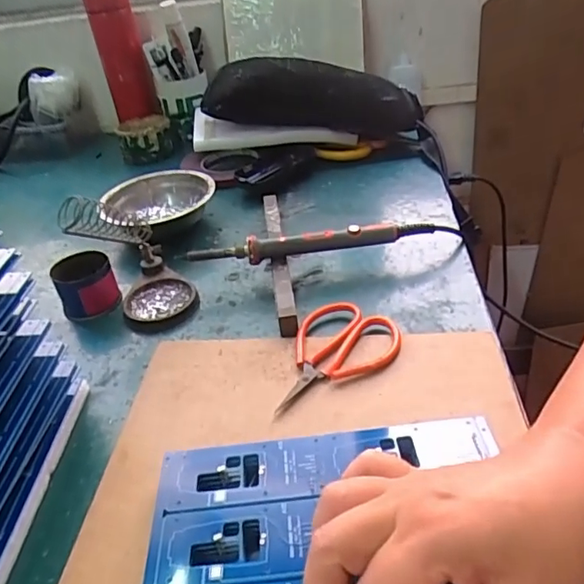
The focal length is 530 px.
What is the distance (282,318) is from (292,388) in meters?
0.067

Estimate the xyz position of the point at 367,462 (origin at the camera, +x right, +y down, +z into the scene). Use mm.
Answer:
(38, 85, 272)

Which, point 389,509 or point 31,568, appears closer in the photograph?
point 389,509

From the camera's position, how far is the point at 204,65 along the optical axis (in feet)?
2.399

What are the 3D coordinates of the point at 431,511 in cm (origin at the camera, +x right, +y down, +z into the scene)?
(5.4, 8.5, 21.2)

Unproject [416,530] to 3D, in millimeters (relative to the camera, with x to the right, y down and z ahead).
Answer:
(48, 91, 210)

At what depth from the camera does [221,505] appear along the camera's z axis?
29.5 cm

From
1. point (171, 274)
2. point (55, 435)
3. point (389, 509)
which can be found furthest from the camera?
point (171, 274)

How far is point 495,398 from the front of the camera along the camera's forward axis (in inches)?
14.00

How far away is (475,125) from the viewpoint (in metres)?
0.780

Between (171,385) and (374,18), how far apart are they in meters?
0.558

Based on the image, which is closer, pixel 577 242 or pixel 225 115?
pixel 225 115

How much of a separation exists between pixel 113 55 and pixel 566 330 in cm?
84.0

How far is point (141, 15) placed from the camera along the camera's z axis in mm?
720

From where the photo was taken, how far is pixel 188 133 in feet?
2.478

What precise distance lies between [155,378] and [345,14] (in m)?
0.534

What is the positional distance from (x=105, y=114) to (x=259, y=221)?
1.363 ft

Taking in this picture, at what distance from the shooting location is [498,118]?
76.4cm

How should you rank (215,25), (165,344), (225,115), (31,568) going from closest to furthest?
(31,568)
(165,344)
(225,115)
(215,25)

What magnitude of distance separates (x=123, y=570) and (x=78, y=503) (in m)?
0.062

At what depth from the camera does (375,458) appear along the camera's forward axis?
0.273 meters

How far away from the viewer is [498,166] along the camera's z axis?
2.730ft

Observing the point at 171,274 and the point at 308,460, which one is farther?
the point at 171,274
